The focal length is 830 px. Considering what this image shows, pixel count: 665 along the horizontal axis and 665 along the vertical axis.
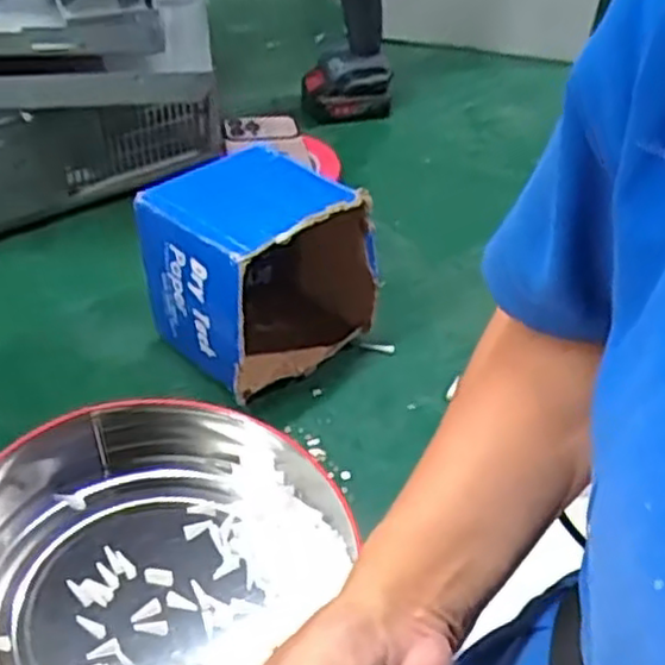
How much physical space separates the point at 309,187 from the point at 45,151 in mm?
268

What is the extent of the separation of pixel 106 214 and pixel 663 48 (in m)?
0.651

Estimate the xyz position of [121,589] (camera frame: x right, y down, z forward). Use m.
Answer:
(-0.133, 0.163, 0.510)

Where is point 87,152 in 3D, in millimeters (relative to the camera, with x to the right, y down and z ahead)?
(-219, -156, 783)

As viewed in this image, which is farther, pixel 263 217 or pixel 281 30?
pixel 281 30

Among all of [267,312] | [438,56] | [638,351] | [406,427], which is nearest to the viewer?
[638,351]

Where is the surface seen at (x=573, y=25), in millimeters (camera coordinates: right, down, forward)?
(336, -417, 1238)

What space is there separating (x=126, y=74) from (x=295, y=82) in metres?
0.337

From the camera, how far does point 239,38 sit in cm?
108.2

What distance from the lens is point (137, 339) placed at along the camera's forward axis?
0.684 m

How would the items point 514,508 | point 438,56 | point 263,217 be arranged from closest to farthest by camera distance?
point 514,508, point 263,217, point 438,56

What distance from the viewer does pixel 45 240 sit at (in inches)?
30.10

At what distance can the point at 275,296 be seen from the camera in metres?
0.718

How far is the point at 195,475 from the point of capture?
0.581 metres

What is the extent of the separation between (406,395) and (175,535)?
217 mm

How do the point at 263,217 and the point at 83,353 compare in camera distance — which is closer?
the point at 263,217

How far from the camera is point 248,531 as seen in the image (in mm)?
544

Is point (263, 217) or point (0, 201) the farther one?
point (0, 201)

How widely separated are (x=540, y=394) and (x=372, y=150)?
2.045 ft

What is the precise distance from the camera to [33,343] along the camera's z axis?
69.6 cm

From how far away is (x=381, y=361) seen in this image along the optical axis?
0.682 meters

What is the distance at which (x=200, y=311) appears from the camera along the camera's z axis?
23.88 inches

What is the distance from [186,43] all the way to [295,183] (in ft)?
0.864
